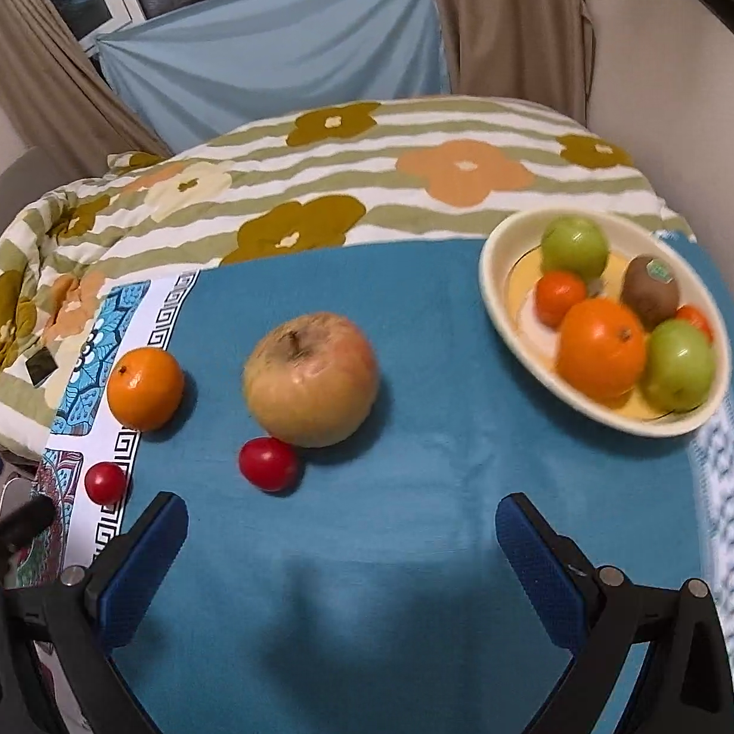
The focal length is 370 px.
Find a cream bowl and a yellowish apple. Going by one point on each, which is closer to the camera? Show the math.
Cream bowl: pixel (631, 425), depth: about 14.4 cm
Yellowish apple: pixel (312, 380), depth: about 16.8 cm
Comparison: 14.4 < 16.8
Closer to the camera: cream bowl
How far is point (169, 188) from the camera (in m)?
0.835
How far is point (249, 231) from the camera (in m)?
0.673
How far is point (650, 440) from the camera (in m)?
0.167
